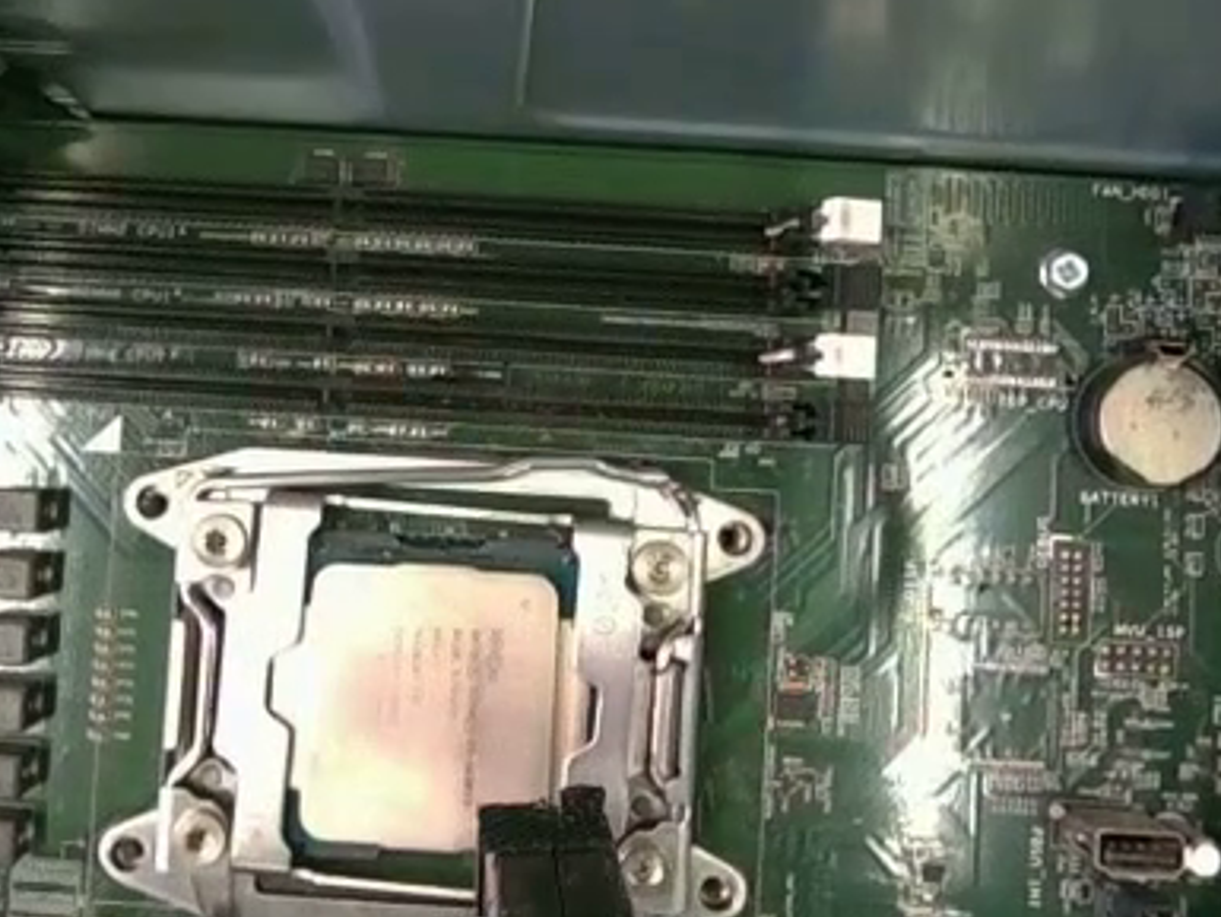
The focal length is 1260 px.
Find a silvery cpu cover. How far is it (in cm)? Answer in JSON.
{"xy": [214, 667], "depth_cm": 19.7}
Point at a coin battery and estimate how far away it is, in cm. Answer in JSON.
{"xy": [1149, 420], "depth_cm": 19.8}
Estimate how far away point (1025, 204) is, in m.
0.207
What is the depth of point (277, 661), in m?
0.196
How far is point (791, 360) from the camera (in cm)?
19.6
